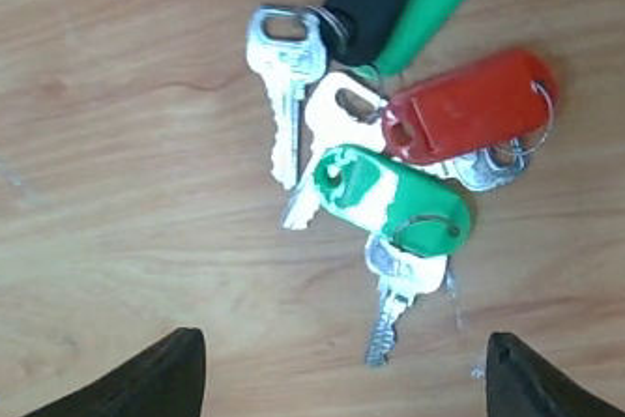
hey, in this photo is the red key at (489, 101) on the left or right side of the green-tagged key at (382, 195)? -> right
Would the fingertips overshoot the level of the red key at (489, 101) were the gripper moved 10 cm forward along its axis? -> yep
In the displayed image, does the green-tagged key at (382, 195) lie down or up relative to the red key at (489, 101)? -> down
